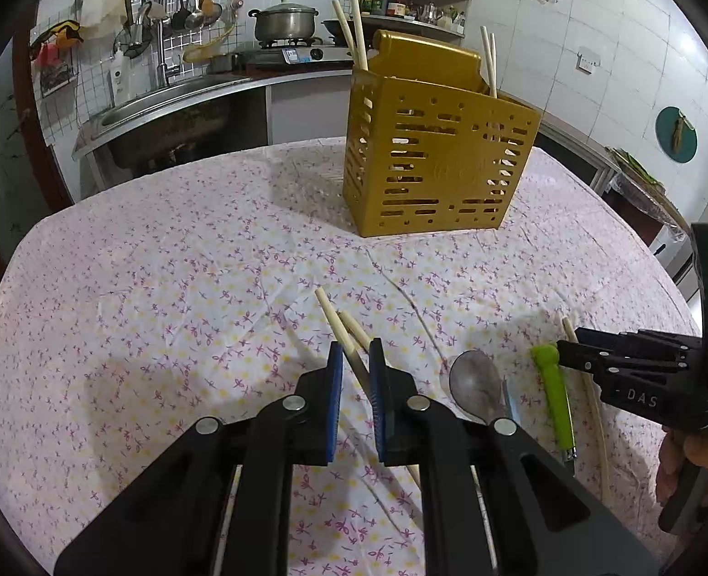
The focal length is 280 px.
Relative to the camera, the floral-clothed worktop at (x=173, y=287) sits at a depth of seven inches.
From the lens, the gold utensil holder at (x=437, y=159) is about seven inches away.
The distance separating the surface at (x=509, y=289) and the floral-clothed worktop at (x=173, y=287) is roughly ten inches.
